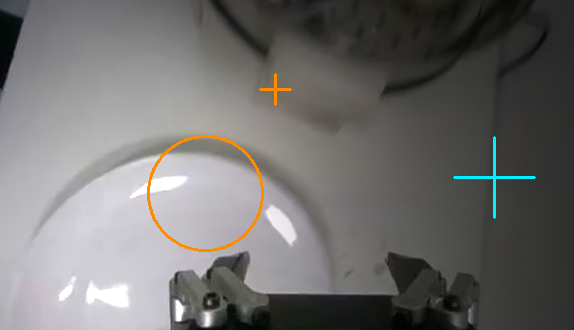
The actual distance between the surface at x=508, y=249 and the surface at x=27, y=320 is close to 535 mm.
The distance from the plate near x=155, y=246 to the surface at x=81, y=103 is 173 mm.
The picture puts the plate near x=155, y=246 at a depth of 396 mm.
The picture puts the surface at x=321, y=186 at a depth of 446 mm.
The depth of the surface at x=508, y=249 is 442 mm.
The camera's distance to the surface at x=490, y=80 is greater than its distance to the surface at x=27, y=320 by 162 mm.
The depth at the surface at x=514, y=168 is 461 mm.
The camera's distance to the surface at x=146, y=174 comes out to 387 mm.
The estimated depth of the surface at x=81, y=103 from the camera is 404 mm.
